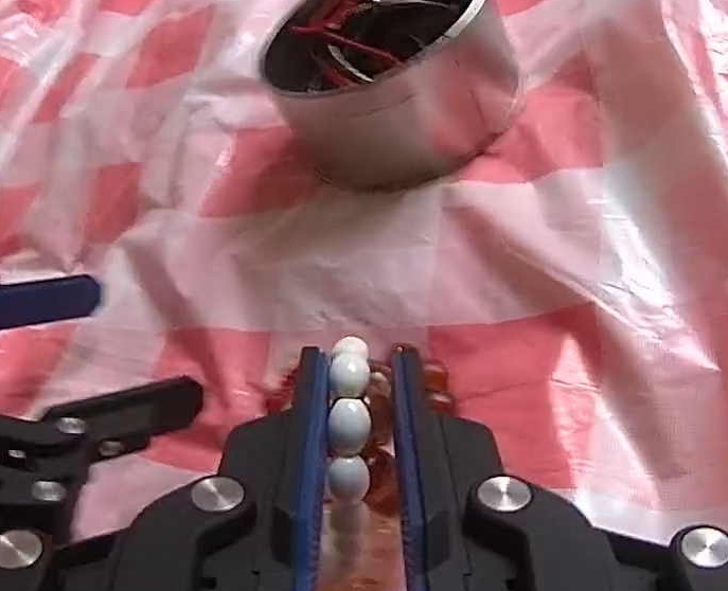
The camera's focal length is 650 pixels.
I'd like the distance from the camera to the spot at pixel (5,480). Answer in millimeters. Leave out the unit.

137

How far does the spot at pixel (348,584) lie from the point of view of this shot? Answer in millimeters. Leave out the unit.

154

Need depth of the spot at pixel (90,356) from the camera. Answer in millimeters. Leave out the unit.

265

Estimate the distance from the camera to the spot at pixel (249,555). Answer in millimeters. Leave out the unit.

77

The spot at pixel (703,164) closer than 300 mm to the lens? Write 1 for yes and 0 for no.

1

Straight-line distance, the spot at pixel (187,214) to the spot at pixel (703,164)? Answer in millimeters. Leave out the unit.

212

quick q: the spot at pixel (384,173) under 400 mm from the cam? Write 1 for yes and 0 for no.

1

